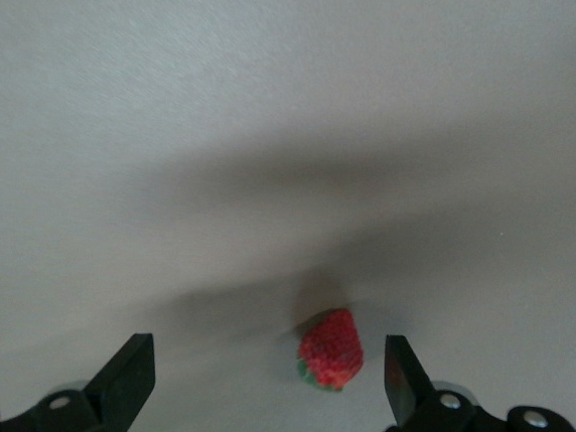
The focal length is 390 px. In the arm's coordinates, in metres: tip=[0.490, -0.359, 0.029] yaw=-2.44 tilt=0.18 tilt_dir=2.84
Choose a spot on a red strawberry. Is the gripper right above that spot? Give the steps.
Red strawberry: at (330, 354)
Spot straight below the gripper: (268, 302)
Error right in the image ~ 0.028 m
Error up in the image ~ -0.017 m
Image right, in the arm's axes = (cos(yaw), sin(yaw)) = (cos(-2.44), sin(-2.44)) = (-0.764, -0.645)
Image up, in the arm's axes = (-sin(yaw), cos(yaw)) = (0.645, -0.764)
Move = error right * image right + error up * image up = 0.028 * (-0.764, -0.645) + (-0.017) * (0.645, -0.764) = (-0.032, -0.005) m
Goal = tip + move = (0.490, -0.359) + (-0.032, -0.005) = (0.458, -0.364) m
Distance to move = sqrt((-0.032)**2 + (-0.005)**2) = 0.032 m
Lined up (within 0.02 m)? 0.032 >= 0.02, so no
